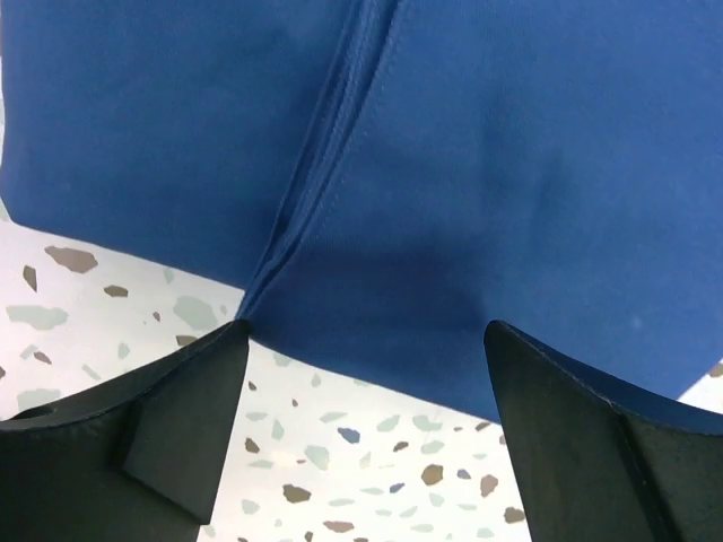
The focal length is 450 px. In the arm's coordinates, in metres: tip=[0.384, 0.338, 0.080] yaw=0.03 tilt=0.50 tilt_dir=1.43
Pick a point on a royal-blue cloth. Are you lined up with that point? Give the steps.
Royal-blue cloth: pixel (505, 158)
Spot straight below the gripper: (364, 320)
Offset right in the image ≈ 0.043 m
Offset up in the image ≈ 0.056 m
Image right, in the arm's axes = (cos(yaw), sin(yaw)) = (cos(0.03), sin(0.03)) = (1.000, 0.030)
Image up, in the arm's axes = (-sin(yaw), cos(yaw)) = (-0.030, 1.000)
Move = offset right · image right + offset up · image up = 0.043 · (1.000, 0.030) + 0.056 · (-0.030, 1.000) = (0.041, 0.057) m
New position = tip + move = (0.384, 0.338) + (0.041, 0.057) = (0.425, 0.395) m
Length of the move = √(0.041² + 0.057²) = 0.070 m
Lined up (within 0.02 m)? 0.070 ≥ 0.02, so no
